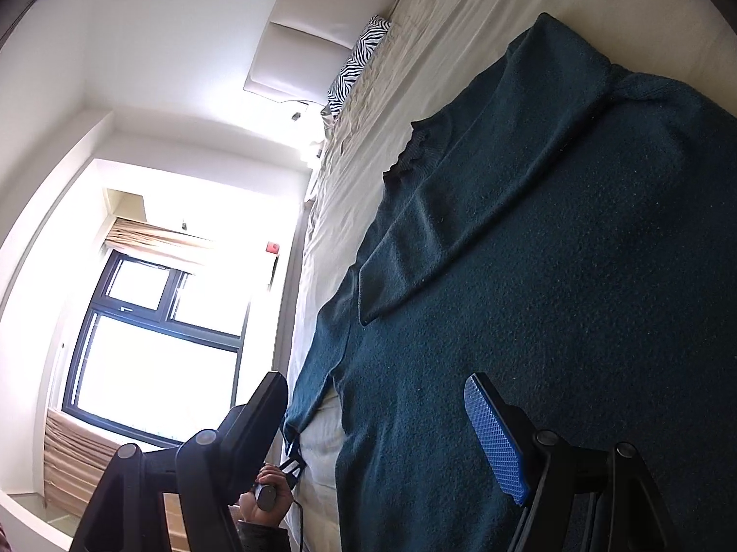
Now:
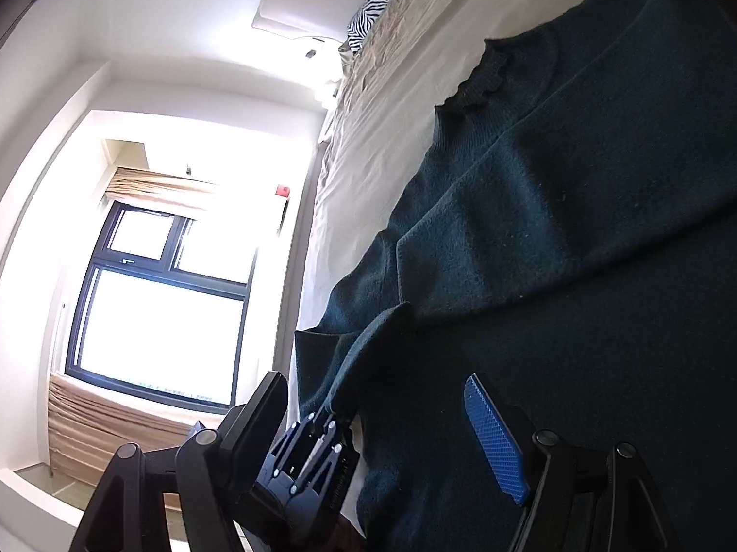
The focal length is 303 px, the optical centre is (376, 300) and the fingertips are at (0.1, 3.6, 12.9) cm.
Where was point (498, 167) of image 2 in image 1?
[414, 209]
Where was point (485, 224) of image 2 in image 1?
[406, 245]
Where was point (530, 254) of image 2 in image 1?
[427, 256]
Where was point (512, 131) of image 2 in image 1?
[421, 186]
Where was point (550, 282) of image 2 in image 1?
[435, 268]
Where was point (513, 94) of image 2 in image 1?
[427, 159]
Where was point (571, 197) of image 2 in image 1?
[446, 218]
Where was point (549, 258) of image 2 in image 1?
[434, 255]
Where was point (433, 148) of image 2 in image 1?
[382, 203]
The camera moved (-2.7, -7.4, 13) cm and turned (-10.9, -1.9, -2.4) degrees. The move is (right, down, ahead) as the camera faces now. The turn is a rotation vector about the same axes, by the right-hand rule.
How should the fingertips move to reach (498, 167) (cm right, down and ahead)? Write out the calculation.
Match in image 1: (414, 209)
Lens distortion: too large to triangulate
Depth by eye ≈ 19.5 cm
Right of the camera ≈ 9.0 cm
Down from the camera ≈ -9.9 cm
From the fingertips = (right, down, depth) - fingertips = (9.0, -9.9, 19.5) - (0.1, 3.6, 12.9) = (8.9, -13.5, 6.6) cm
Between the fingers? no
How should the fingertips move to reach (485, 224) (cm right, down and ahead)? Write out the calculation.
Match in image 1: (406, 245)
Lens distortion: too large to triangulate
Depth by eye ≈ 20.5 cm
Right of the camera ≈ 7.9 cm
Down from the camera ≈ -5.5 cm
From the fingertips = (right, down, depth) - fingertips = (7.9, -5.5, 20.5) - (0.1, 3.6, 12.9) = (7.8, -9.1, 7.6) cm
Between the fingers? no
